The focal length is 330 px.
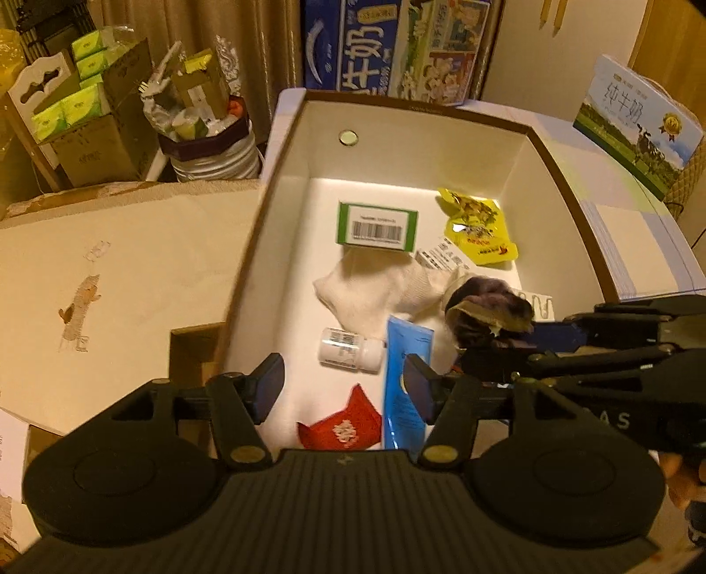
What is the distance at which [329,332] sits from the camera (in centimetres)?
24.5

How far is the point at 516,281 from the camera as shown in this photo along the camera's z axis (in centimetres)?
30.9

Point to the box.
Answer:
(565, 213)

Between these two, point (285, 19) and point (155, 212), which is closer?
point (155, 212)

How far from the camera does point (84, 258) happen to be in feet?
2.082

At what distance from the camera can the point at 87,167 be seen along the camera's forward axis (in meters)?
0.719

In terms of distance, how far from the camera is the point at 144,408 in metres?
0.074

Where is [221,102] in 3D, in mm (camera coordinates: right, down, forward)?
(-366, -519, 820)

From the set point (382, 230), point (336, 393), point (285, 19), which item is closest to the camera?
point (382, 230)

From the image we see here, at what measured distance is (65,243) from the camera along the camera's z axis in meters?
0.660

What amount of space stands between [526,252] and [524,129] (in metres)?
0.132

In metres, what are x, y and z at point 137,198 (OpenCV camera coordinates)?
(-0.563, -0.219, 0.745)

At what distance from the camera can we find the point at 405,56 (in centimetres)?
38.1

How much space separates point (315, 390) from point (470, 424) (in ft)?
0.622

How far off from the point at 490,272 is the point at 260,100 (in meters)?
1.453

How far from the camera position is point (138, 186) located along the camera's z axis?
770mm

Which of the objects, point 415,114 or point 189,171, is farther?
point 189,171

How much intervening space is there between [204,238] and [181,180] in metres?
0.396
